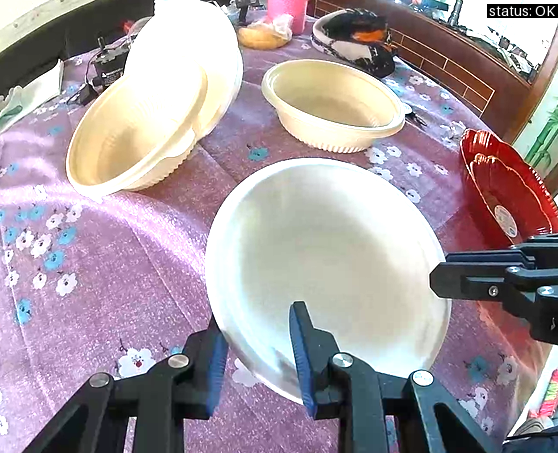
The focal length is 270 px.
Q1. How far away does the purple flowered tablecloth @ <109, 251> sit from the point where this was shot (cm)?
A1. Depth: 17.4 cm.

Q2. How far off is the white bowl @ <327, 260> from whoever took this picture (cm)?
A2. 15.6 cm from the camera.

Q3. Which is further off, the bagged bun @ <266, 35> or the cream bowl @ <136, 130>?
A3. The bagged bun is farther.

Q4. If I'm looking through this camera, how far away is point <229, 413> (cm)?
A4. Somewhere near 12.6 cm.

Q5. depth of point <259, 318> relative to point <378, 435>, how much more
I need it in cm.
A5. Depth difference is 7.6 cm.

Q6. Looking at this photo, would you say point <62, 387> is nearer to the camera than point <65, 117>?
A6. Yes

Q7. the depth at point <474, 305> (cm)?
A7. 17.0 cm, roughly.

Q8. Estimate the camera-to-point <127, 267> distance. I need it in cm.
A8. Depth: 17.0 cm.

